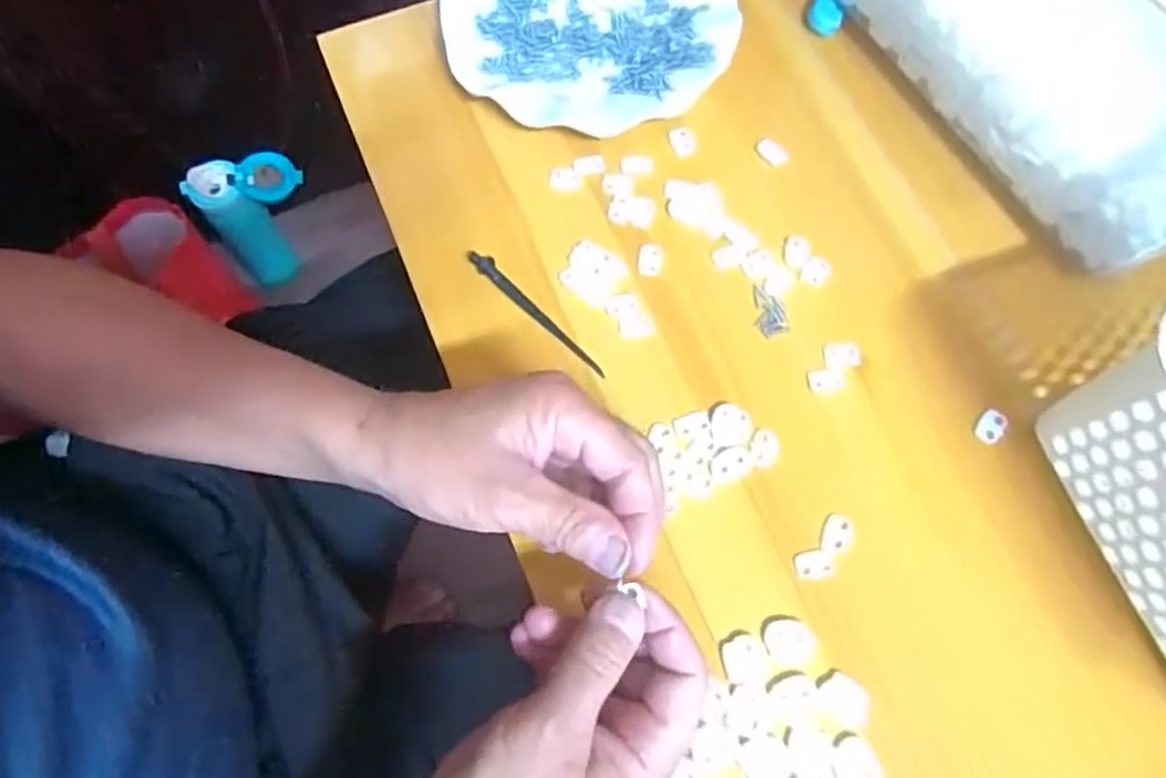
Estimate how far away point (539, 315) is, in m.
0.41
